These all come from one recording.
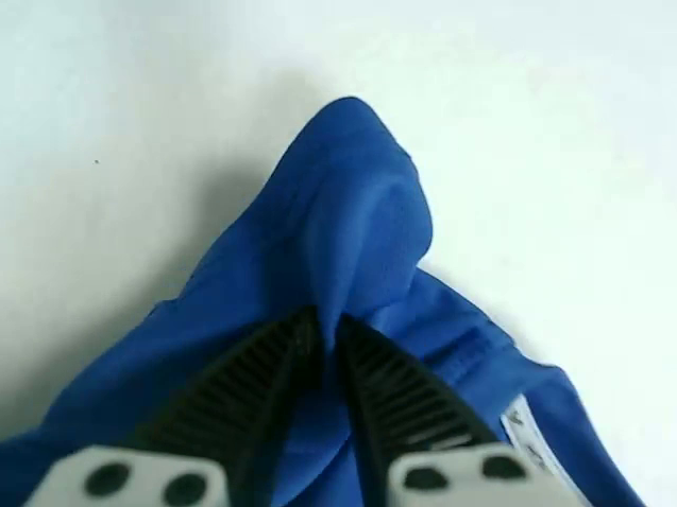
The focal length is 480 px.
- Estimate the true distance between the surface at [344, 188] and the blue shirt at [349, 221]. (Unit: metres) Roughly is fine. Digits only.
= 0.01
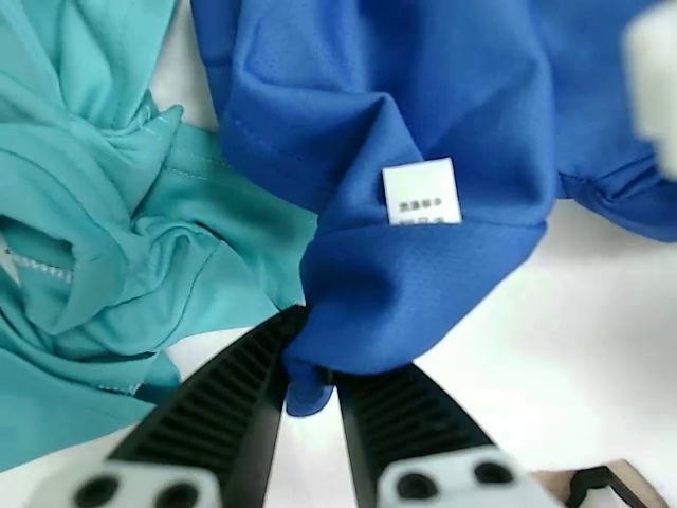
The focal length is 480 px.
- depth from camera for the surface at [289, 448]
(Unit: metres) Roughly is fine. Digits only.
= 0.21
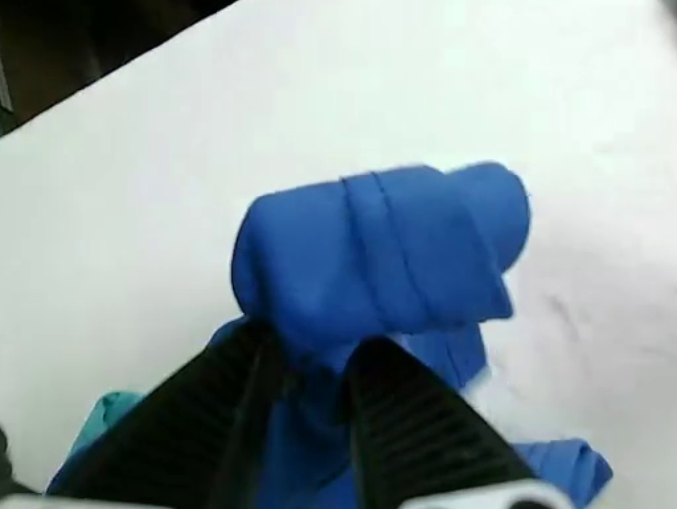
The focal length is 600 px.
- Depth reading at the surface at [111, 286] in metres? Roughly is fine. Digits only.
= 0.40
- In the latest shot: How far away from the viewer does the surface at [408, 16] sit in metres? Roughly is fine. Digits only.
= 0.41
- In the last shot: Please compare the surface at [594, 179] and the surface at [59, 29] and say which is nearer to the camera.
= surface at [594, 179]
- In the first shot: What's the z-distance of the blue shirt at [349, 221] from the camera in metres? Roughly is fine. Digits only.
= 0.13
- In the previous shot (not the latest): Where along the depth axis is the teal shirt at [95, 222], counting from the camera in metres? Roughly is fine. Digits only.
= 0.14
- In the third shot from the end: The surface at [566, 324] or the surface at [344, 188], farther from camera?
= surface at [566, 324]
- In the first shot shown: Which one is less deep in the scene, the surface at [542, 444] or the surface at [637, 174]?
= surface at [542, 444]
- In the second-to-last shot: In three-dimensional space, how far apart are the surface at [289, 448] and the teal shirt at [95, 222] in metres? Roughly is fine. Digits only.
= 0.13
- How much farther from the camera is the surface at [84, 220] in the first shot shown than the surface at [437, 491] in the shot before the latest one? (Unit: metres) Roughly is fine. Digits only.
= 0.09
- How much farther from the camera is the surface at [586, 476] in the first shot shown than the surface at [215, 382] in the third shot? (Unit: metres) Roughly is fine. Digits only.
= 0.05
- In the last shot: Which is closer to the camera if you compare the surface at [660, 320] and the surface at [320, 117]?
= surface at [660, 320]
